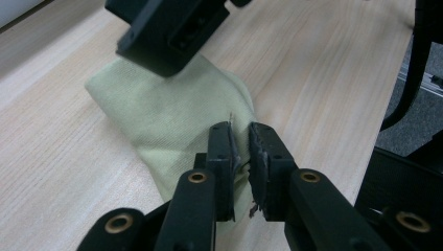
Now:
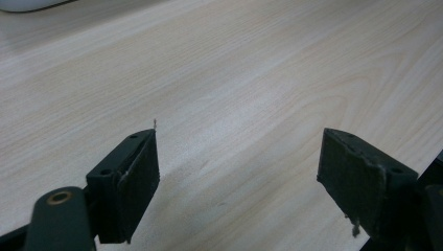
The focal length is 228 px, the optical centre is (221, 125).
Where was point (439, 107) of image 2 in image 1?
hidden
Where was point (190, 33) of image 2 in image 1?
out of view
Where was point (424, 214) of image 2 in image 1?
on the gripper
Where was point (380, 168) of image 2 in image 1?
on the gripper
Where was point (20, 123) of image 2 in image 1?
out of view
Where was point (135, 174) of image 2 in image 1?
on the gripper
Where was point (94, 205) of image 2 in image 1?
on the gripper
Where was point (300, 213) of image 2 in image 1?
out of view
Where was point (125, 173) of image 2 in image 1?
on the gripper
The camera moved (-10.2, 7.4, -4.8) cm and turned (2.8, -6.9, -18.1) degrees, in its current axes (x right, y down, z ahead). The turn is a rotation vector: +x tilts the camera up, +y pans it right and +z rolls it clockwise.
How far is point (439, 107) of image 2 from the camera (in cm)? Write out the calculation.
Match in image 1: hidden, so can't triangulate
Depth ≈ 15.9 cm
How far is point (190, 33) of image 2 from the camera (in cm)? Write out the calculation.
Match in image 1: out of view, so can't triangulate
Depth ≈ 16.8 cm
